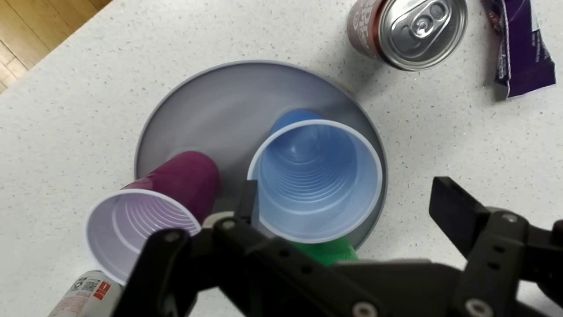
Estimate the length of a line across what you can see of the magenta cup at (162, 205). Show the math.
Actual size ≈ 13.2 cm
Endpoints: (92, 255), (216, 168)
Apparent size = √((216 − 92)² + (255 − 168)²) = 151 px
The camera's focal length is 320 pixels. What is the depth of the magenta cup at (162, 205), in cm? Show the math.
Distance = focal length × actual size / apparent size = 320 × 13.2 / 151 = 28.0 cm
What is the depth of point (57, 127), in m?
0.331
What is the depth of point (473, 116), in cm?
32.5
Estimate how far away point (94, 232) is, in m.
0.244
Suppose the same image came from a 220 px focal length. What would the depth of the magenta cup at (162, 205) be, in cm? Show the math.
Distance = focal length × actual size / apparent size = 220 × 13.2 / 151 = 19.2 cm
